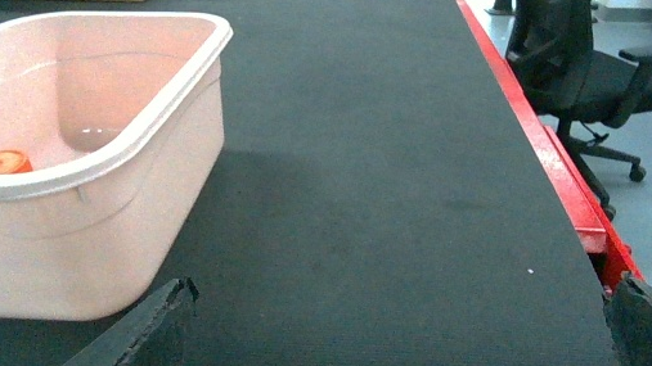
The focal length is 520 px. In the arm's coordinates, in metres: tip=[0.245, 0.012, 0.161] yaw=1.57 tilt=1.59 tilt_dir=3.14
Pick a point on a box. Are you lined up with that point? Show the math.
Box: pixel (86, 233)
Going straight down, the gripper lands: below the image
Gap right in the image ≈ -0.171 m
Gap up in the image ≈ 0.181 m
Image right, in the arm's axes = (cos(yaw), sin(yaw)) = (cos(1.57), sin(1.57)) = (0.001, 1.000)
Image up, in the arm's axes = (-sin(yaw), cos(yaw)) = (-1.000, 0.001)
Move = gap right * image right + gap up * image up = -0.171 * (0.001, 1.000) + 0.181 * (-1.000, 0.001) = (-0.181, -0.171) m
Target = tip + move = (0.245, 0.012) + (-0.181, -0.171) = (0.064, -0.159) m
Distance to move = sqrt((-0.181)^2 + (-0.171)^2) = 0.249 m
Lined up (within 0.02 m)? 0.249 >= 0.02, so no
